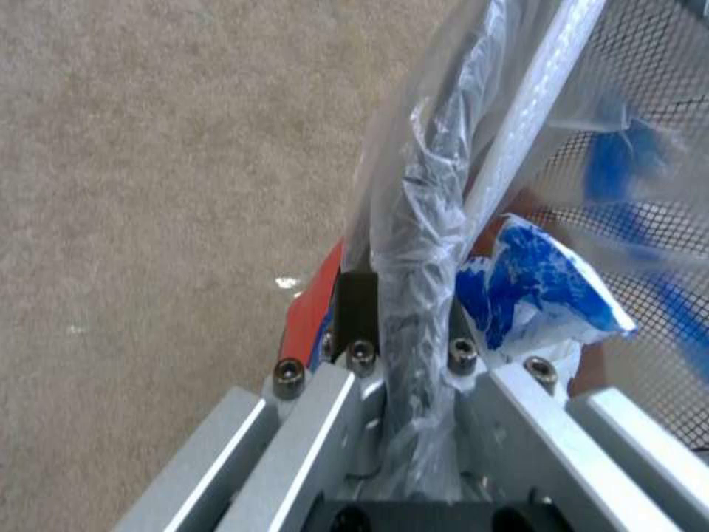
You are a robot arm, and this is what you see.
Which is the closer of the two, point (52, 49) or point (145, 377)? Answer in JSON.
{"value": "point (145, 377)"}
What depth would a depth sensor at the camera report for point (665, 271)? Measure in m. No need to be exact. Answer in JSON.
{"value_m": 0.18}
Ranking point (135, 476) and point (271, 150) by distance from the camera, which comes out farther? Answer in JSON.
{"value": "point (271, 150)"}
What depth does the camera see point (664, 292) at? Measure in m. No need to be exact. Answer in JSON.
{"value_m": 0.19}
